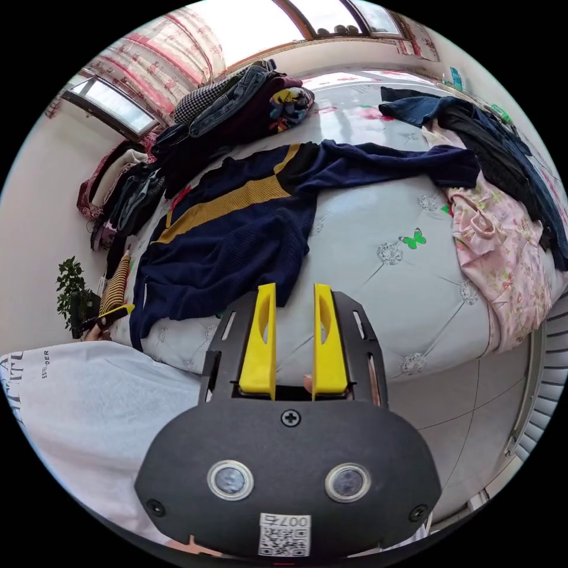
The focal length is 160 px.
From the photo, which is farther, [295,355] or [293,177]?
[293,177]

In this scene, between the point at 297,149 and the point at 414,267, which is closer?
the point at 414,267

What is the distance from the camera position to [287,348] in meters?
0.198

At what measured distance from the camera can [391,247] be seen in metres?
0.178

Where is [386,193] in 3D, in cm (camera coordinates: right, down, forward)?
(15.7, -14.4, 19.7)

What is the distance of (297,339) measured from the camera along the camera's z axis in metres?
0.196

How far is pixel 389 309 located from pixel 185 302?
1.073 feet

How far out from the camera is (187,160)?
45.6 cm

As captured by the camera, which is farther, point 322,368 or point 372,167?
point 372,167

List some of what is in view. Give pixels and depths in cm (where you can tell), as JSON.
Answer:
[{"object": "sweater", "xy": [237, 237]}, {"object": "quilted bed", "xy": [379, 261], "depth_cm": 18.0}, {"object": "pink floral garment", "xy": [502, 248]}]

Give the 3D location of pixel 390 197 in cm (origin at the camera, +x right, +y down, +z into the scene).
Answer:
(16.0, -13.7, 19.3)

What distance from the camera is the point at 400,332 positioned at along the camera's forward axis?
15.1 centimetres

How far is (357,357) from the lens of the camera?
67 mm

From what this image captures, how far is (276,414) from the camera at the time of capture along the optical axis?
4.5 centimetres

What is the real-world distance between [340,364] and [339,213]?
8.64 inches

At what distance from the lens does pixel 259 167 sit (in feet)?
1.061

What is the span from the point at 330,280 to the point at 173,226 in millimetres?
491

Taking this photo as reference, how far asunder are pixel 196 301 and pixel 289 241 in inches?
7.48
